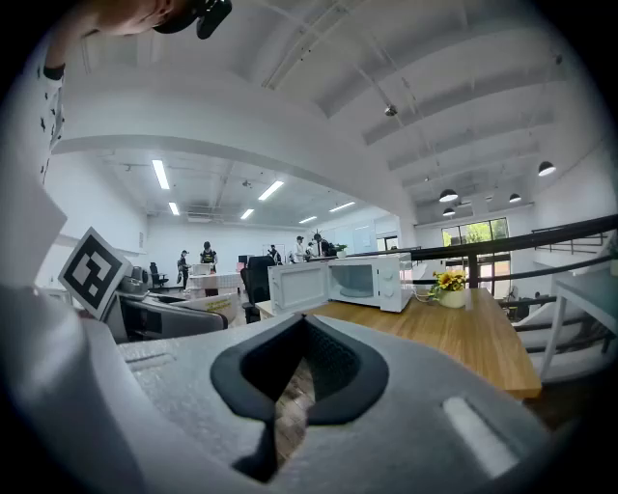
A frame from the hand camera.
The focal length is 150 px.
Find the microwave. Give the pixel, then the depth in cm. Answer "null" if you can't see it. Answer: (338,283), 95 centimetres
